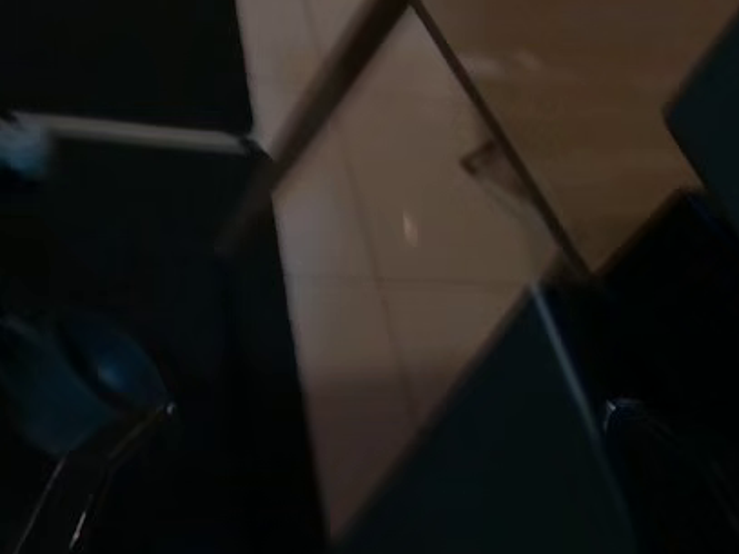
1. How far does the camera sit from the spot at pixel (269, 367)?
38.9 in
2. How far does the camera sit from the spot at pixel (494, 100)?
16.8 in
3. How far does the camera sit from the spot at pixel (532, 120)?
16.7 in
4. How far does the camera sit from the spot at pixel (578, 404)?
9.7 in
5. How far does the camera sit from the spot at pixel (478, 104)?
16.9 in
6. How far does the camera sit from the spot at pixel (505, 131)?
16.1 in
